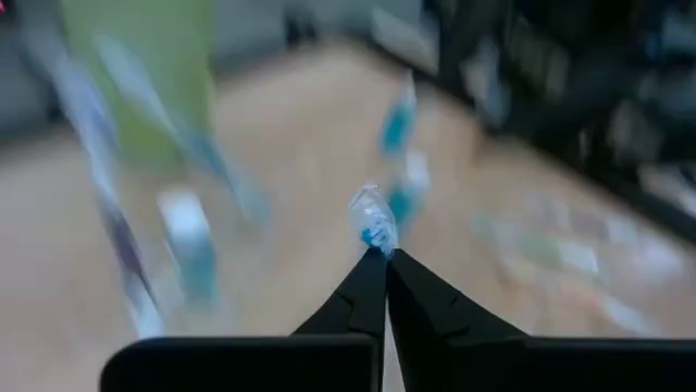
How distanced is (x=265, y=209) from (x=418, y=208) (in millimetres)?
184

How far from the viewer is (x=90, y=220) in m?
0.307

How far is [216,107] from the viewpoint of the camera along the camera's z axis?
0.467 metres

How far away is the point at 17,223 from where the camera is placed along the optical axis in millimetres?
287

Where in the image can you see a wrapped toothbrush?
[375, 221]

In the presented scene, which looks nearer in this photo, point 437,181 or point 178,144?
point 178,144

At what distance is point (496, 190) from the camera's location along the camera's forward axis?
1.671 feet

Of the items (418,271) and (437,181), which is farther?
(437,181)

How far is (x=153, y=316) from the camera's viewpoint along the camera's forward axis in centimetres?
26.6

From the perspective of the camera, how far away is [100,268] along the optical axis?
0.918ft

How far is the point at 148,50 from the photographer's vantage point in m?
0.254

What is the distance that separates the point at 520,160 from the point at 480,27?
446 mm

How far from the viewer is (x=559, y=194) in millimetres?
550

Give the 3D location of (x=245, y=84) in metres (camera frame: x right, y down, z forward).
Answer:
(-0.158, -0.172, 0.524)

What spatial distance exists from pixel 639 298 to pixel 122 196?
1.955 ft

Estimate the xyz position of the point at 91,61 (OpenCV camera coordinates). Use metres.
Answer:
(-0.192, -0.102, 0.258)

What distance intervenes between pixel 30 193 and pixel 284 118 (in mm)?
285

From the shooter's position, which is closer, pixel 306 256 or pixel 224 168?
pixel 306 256
